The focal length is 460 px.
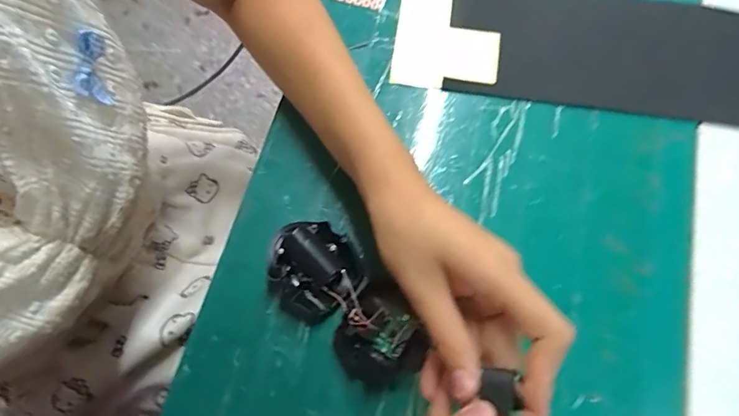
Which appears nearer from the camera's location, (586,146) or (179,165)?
(586,146)

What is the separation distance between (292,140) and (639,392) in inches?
10.92

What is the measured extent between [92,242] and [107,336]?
0.450ft

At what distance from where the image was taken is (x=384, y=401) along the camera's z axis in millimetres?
280

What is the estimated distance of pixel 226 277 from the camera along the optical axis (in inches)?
12.05

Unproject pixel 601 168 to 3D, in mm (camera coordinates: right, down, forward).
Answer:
(163, -28, 326)

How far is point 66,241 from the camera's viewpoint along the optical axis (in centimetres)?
26.6

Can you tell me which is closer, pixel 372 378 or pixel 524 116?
pixel 372 378

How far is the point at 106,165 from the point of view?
262 mm

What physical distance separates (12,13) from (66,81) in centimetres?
3.8

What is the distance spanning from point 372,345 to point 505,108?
199 mm

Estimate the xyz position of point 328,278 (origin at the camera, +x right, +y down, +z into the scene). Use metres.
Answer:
(-0.026, 0.044, 0.290)

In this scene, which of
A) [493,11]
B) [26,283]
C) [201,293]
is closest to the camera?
[26,283]

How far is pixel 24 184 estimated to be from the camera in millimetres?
228

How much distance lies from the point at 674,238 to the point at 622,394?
4.28 inches

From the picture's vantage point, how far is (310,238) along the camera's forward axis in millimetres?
296

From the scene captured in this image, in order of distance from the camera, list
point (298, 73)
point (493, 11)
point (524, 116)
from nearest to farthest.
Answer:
point (298, 73) < point (524, 116) < point (493, 11)

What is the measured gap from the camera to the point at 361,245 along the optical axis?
0.32 metres

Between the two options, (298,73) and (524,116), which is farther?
(524,116)

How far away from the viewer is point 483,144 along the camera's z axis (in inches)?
13.32

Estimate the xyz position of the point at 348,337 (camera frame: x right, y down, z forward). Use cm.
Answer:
(-1.3, 7.9, 28.5)

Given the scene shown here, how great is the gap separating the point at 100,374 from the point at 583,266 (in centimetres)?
37.2

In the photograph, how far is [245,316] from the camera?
297mm
